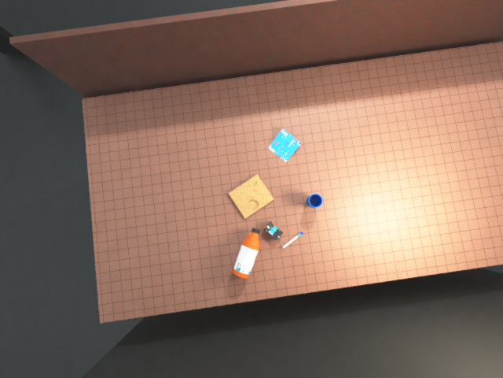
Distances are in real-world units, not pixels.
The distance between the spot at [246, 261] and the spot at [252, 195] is 243 mm.
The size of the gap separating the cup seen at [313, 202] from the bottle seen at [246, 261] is 200 mm.
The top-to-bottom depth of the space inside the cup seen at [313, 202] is 59 mm.
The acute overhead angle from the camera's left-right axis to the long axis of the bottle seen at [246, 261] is 70 deg.
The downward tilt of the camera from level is 84 deg.
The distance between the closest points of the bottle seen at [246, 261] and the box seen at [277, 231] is 15 mm.
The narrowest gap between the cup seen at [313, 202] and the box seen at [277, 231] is 138 mm.
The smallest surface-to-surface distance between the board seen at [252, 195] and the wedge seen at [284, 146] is 110 mm.
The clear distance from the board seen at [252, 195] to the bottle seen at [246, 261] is 47 mm.
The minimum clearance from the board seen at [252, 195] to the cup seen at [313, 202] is 121 mm.
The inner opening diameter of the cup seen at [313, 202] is 45 mm.
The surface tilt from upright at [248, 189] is 90 deg.
